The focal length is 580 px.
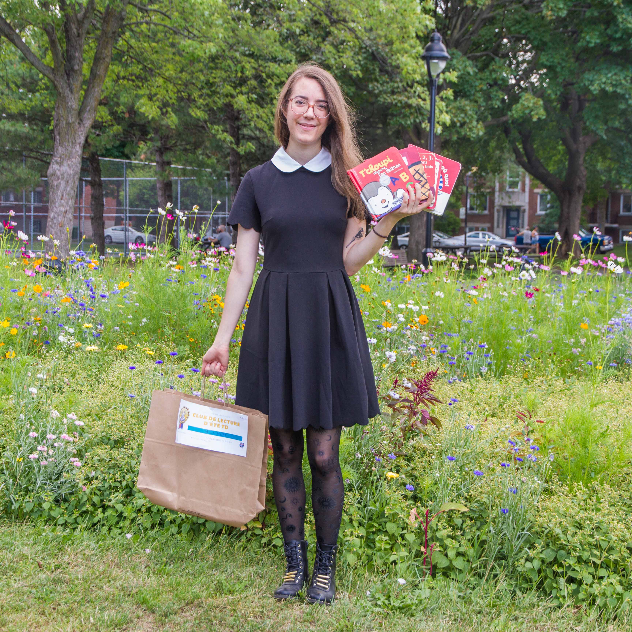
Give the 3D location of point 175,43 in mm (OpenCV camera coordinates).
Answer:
(-3053, -5940, 12688)

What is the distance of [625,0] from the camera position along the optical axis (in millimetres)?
13852

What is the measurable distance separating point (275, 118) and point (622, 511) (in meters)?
2.23

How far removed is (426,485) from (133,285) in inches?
132

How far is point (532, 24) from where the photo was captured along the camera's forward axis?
15367 mm

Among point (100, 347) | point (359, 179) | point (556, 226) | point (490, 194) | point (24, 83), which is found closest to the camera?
point (359, 179)

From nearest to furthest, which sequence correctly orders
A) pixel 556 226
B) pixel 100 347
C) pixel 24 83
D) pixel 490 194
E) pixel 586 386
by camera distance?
1. pixel 586 386
2. pixel 100 347
3. pixel 24 83
4. pixel 490 194
5. pixel 556 226

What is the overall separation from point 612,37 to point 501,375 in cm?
1400

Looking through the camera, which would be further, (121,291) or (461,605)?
(121,291)

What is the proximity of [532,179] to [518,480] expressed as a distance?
40.4m

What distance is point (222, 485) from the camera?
2295 mm

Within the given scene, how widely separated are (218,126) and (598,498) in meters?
13.2

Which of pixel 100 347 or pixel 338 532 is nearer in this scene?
pixel 338 532

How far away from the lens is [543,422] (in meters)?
3.12

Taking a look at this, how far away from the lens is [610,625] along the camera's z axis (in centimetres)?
217

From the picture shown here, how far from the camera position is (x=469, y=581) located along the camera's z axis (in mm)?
2404

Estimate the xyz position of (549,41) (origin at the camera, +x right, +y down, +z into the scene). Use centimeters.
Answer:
(609, -715, 1517)

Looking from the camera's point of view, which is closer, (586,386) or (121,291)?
(586,386)

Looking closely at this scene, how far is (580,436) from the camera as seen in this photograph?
9.44ft

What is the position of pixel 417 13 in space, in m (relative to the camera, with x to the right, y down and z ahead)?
(2.02, -6.03, 11.61)

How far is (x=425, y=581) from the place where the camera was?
2.38 metres

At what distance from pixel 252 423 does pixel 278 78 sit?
12.5 m

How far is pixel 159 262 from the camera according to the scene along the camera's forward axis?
17.9ft
